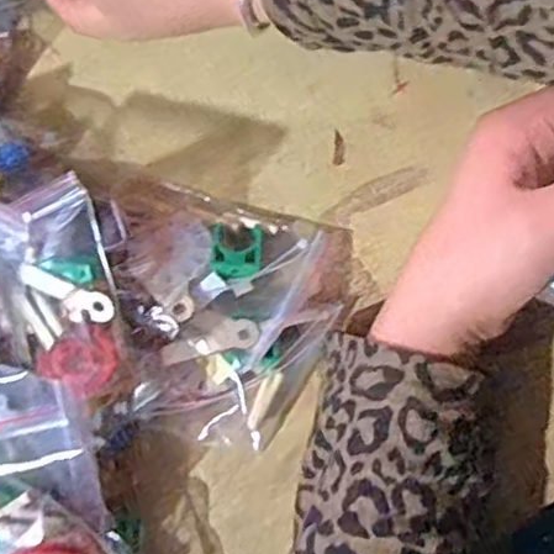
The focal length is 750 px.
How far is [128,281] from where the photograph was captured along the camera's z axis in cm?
36.8

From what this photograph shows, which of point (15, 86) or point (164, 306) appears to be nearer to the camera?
point (164, 306)

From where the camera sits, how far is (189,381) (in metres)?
0.37

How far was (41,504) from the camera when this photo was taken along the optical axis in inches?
13.57

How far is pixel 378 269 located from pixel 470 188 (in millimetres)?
91

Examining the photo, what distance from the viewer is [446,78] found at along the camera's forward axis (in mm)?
380

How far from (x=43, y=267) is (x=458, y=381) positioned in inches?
7.29

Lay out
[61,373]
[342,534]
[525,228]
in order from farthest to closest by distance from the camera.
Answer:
[61,373] → [342,534] → [525,228]

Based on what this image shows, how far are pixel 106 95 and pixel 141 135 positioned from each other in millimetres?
31

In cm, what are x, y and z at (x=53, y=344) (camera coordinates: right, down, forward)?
(-9.8, 2.9, 34.3)

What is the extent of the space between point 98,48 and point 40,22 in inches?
1.35

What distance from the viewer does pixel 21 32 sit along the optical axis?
1.322 feet

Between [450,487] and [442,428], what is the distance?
2.6cm

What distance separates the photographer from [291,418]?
38.3 centimetres

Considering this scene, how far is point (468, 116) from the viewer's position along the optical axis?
1.242 ft

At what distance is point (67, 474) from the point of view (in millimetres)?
349

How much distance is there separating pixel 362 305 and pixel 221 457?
0.333 ft

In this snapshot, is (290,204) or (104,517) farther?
(290,204)

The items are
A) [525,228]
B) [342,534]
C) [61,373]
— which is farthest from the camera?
[61,373]

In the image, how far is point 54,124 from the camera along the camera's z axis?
0.40 metres

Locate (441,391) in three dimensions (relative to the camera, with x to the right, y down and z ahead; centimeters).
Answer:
(6.6, 4.5, 30.6)

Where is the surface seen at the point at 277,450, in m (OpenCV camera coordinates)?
(0.000, 0.085, 0.383)

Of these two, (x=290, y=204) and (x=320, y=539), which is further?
(x=290, y=204)
